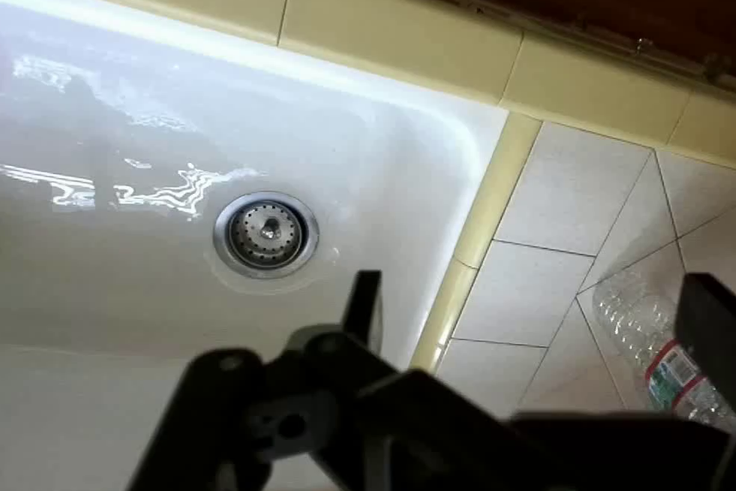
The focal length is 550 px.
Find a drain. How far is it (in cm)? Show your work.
Location: (264, 230)
Edge pixels: (214, 235), (317, 235)
Apparent size = 317 - 214 = 103 px
Real size ≈ 11.1 cm
Depth = focal length · real size / apparent size = 550 · 11.1 / 103 = 59.3 cm
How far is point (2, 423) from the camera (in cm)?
63.5
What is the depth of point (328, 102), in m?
0.55
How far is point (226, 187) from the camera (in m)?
0.57
